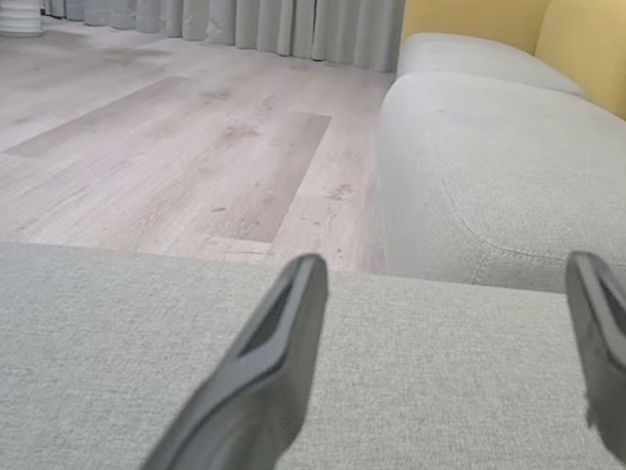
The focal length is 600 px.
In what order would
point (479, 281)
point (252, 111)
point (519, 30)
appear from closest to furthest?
1. point (479, 281)
2. point (252, 111)
3. point (519, 30)

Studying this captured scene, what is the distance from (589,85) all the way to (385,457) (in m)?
1.864

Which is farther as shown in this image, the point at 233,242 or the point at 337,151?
the point at 337,151

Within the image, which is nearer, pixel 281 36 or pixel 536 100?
pixel 536 100

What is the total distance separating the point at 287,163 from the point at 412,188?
953mm

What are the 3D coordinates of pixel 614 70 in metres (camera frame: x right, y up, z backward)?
(0.881, 0.490, -1.634)

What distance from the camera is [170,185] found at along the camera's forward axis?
1557 mm

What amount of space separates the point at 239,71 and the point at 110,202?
170.5 cm

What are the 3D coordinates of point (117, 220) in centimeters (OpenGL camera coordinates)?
(-39.4, 3.0, -134.6)

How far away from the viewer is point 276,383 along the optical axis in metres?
0.082

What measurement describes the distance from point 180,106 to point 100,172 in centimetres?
74.2

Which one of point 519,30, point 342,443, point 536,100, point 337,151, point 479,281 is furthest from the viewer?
point 519,30

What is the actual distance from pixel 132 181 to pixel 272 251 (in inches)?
18.37

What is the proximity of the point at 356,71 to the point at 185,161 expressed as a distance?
1932mm

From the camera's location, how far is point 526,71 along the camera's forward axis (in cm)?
185.5

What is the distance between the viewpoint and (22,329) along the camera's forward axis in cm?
34.6

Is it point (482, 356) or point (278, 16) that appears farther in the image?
point (278, 16)

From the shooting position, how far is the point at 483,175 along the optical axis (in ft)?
2.455

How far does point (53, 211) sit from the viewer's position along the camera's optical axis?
1.365m

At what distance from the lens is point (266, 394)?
0.265 feet

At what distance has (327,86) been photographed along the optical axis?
2.912 metres

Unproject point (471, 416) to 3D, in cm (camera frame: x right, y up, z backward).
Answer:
(7.5, -8.7, -28.0)

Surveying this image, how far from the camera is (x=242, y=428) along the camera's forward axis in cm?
7.7
